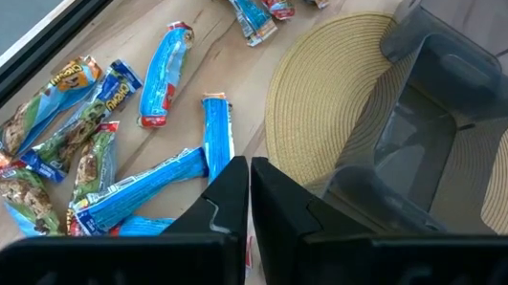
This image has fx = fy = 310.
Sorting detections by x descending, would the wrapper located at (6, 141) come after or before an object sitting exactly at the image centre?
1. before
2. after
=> 2
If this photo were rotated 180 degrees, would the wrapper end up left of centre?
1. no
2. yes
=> 1
